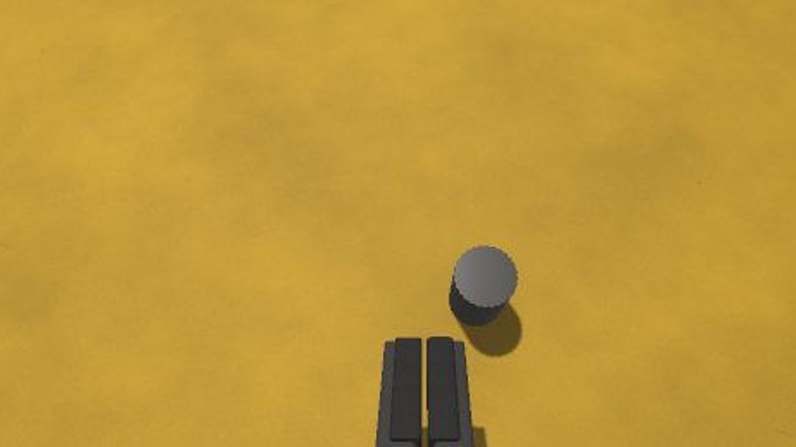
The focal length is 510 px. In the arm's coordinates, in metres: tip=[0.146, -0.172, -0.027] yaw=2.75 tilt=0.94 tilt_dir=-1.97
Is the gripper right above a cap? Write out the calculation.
Cap: at (482, 285)
Going straight down, the gripper lands at: (423, 382)
Gap right in the picture ≈ 0.017 m
Gap up in the picture ≈ 0.025 m
Picture right, in the arm's axes = (cos(yaw), sin(yaw)) = (cos(2.75), sin(2.75)) = (-0.924, 0.382)
Picture up, in the arm's axes = (-sin(yaw), cos(yaw)) = (-0.382, -0.924)
Move = gap right * picture right + gap up * picture up = 0.017 * (-0.924, 0.382) + 0.025 * (-0.382, -0.924) = (-0.025, -0.017) m
New position = tip + move = (0.146, -0.172) + (-0.025, -0.017) = (0.121, -0.189) m
Length of the move = sqrt((-0.025)^2 + (-0.017)^2) = 0.030 m
Lined up (within 0.02 m)? 0.030 >= 0.02, so no
